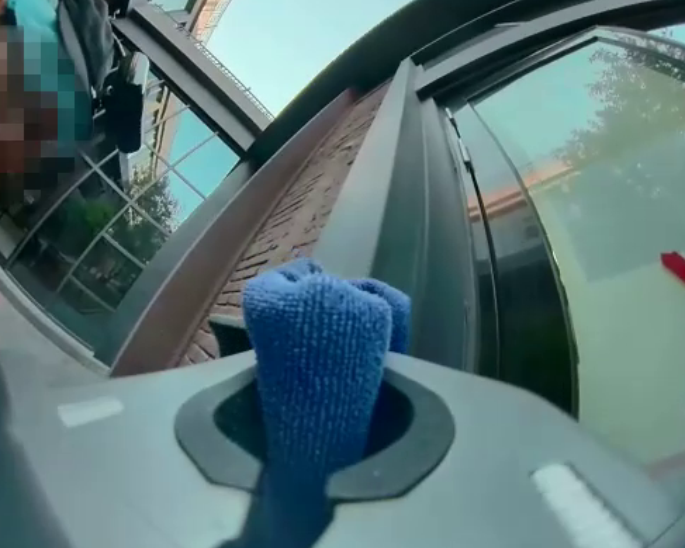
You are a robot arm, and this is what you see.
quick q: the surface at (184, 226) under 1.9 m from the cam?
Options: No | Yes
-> No
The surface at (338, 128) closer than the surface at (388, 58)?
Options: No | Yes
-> Yes
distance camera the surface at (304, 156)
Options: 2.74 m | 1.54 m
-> 1.54 m
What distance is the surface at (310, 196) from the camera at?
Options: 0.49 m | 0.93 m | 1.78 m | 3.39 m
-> 0.93 m
